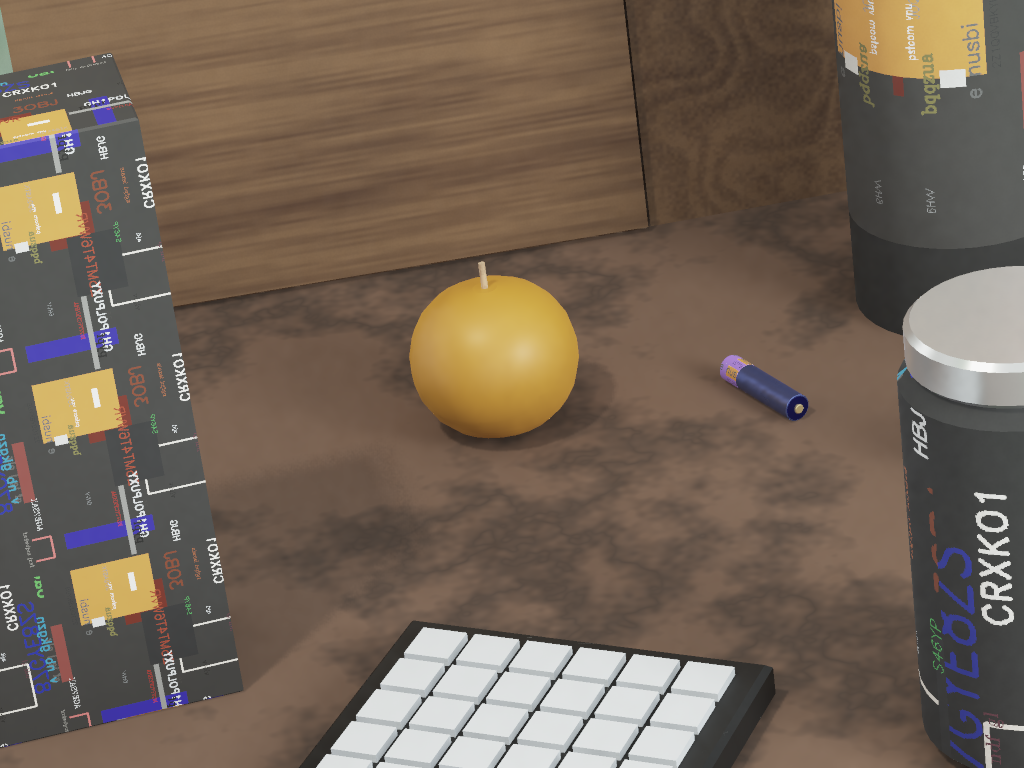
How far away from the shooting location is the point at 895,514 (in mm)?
1238

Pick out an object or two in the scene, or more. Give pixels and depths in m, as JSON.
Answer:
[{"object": "battery", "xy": [764, 387], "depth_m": 1.312}]

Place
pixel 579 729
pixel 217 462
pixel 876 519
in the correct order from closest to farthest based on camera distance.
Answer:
pixel 579 729 < pixel 876 519 < pixel 217 462

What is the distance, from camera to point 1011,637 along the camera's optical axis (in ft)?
3.464

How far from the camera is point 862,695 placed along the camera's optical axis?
44.90 inches

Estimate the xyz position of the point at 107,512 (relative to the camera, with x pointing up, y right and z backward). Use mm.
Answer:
(-42, -132, -1144)

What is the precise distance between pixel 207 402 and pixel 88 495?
238mm

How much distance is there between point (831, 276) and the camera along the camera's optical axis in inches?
55.36

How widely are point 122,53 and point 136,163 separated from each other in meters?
0.309

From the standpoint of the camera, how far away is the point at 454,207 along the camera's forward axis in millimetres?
1443

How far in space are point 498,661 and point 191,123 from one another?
34.7 cm

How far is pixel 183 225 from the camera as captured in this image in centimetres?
143.0

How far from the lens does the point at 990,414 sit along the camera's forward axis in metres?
1.025

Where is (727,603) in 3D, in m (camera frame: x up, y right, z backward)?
(-0.075, 0.074, -1.199)

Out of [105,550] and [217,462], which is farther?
[217,462]

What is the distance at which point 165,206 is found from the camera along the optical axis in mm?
1425

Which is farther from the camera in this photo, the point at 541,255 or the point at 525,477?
the point at 541,255

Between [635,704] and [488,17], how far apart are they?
0.383 meters
